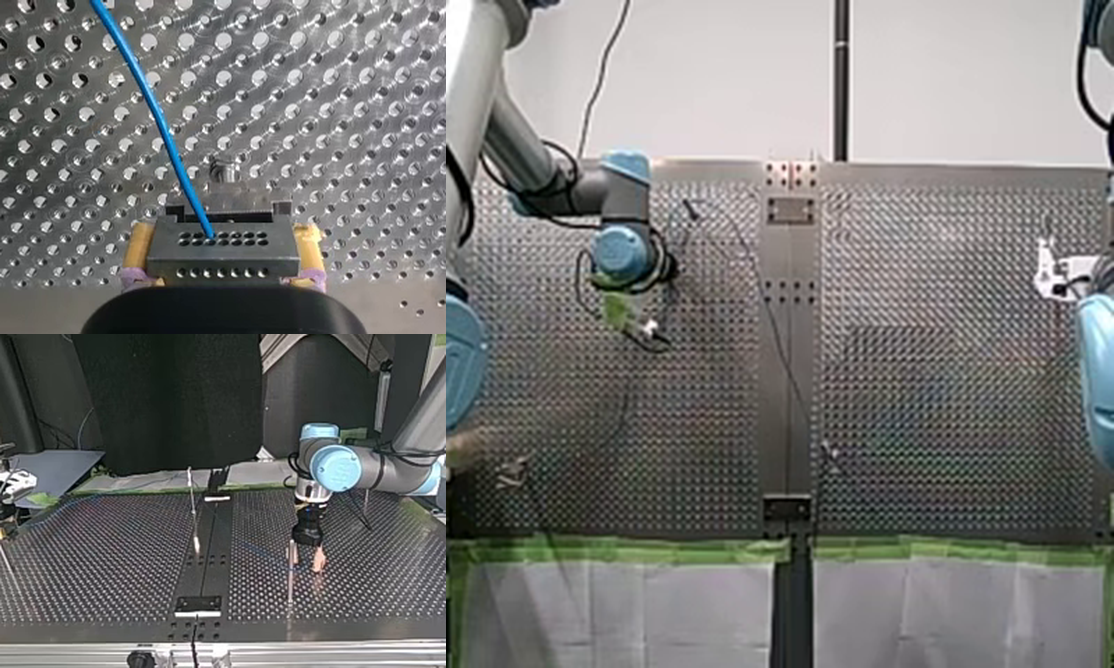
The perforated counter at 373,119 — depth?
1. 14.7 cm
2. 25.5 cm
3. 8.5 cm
2.
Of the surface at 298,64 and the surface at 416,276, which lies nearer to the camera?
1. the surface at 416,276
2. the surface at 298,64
2.
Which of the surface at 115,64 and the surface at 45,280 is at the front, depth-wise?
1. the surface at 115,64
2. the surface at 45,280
1.
